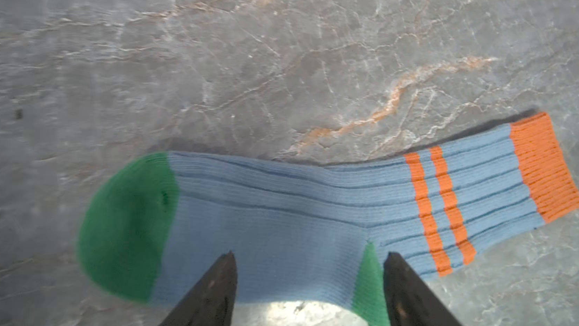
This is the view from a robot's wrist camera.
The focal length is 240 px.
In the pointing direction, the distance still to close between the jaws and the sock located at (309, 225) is 1.7 inches.
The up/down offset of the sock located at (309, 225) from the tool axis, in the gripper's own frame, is 0.9 inches down.
